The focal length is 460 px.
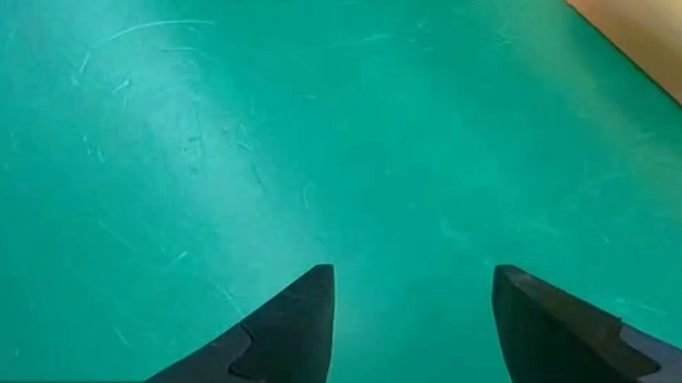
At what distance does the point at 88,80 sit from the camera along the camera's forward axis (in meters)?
0.296

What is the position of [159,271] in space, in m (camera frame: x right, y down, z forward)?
(-0.092, 0.041, 0.244)

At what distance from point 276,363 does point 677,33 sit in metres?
0.236

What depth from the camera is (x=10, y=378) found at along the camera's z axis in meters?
0.237

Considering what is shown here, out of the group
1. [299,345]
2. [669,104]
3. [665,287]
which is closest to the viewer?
[299,345]

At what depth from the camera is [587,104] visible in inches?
9.31

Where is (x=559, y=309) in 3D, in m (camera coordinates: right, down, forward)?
(0.039, 0.021, 0.078)

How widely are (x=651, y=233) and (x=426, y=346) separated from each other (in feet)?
0.396

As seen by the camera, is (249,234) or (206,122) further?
(206,122)

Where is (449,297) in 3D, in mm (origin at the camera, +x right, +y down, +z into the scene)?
(52, 50, 214)

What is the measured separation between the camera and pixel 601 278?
205mm

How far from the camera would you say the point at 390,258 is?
0.740 ft

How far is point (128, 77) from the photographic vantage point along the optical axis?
29.2cm

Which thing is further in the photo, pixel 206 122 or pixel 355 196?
pixel 206 122

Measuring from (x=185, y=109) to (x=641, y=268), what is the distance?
0.836 feet

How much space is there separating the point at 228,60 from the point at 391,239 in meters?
0.147

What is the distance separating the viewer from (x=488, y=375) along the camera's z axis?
7.83 inches

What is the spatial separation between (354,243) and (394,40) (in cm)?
12.2

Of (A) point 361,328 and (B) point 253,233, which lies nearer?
(A) point 361,328

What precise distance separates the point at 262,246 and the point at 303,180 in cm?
4.0

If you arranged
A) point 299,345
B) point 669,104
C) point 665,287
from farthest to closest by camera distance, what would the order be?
point 669,104
point 665,287
point 299,345

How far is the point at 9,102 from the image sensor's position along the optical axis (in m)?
0.300

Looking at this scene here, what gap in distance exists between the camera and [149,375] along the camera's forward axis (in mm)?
226
